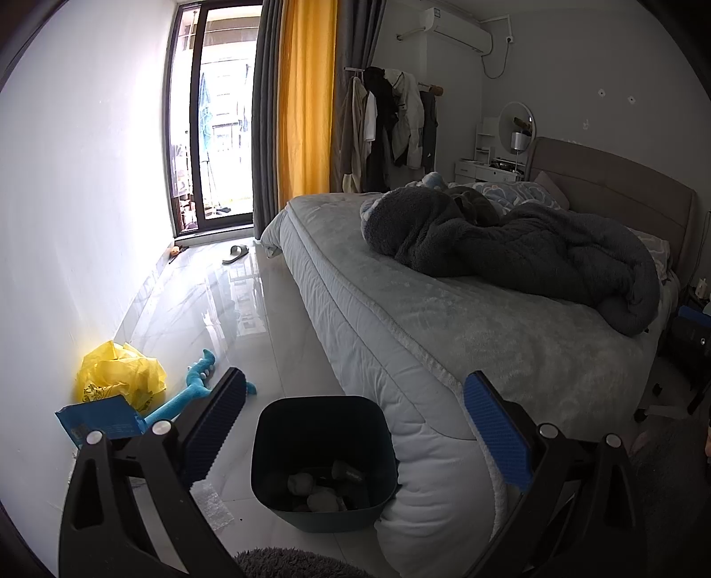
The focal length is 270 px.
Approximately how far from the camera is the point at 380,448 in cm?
44.8

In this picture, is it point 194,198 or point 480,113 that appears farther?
point 480,113

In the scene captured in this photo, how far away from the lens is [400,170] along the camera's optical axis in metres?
2.277

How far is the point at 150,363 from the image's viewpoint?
692mm

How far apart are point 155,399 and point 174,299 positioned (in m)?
0.707

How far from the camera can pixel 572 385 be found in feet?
0.873

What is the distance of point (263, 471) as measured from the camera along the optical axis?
0.366 metres

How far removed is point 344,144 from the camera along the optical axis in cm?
171.0

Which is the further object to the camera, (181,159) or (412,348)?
(181,159)

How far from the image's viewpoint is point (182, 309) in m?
1.177

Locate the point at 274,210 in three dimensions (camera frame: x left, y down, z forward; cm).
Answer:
(59.4, -64.3, 194.4)

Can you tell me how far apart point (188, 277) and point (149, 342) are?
630 millimetres

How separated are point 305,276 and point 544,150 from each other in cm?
225.1

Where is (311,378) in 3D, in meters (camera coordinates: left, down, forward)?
(0.139, 0.276, 0.870)

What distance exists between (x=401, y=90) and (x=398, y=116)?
239 mm

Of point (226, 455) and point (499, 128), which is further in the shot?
point (499, 128)

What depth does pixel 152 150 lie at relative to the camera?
52.31 inches

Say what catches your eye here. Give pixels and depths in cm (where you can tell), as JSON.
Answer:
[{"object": "blue snack packet", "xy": [105, 420]}, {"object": "dark bin", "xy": [323, 463], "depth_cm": 57.2}, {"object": "dark fleece blanket", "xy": [511, 249], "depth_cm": 55.3}, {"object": "crumpled yellow plastic bag", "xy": [118, 374]}, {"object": "slipper", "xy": [236, 254], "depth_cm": 172.7}, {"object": "grey fluffy rug", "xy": [289, 563]}]
